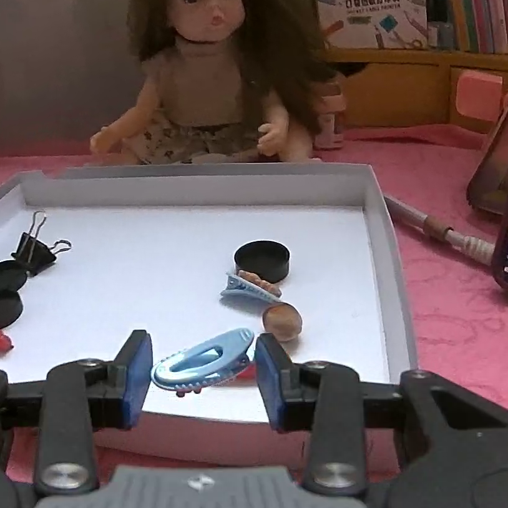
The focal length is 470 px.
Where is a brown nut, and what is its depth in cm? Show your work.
Position in the image: (282, 318)
Opposite edges: (268, 307), (297, 336)
Apparent size = sqrt((297 - 268)**2 + (336 - 307)**2) = 41 px
Physical size ~ 2.1 cm
Distance = focal length * physical size / apparent size = 470 * 2.1 / 41 = 24.1 cm
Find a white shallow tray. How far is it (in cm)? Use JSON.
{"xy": [153, 236], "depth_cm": 33.3}
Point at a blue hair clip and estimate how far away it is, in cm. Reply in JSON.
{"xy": [219, 357], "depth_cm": 14.5}
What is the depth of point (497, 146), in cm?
27.3
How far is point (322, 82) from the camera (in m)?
0.40
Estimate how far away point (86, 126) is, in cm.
51.9
